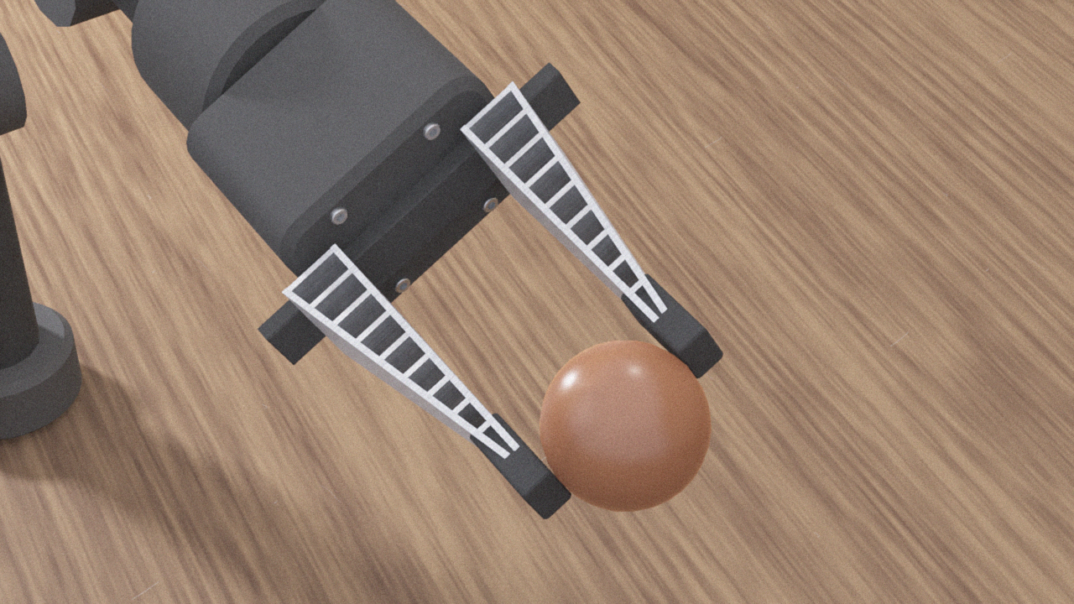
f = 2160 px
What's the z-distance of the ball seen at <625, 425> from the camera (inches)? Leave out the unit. 20.4
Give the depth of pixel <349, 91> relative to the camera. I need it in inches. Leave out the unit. 23.4
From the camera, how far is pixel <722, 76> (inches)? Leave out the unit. 53.2
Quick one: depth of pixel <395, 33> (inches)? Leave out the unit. 23.6
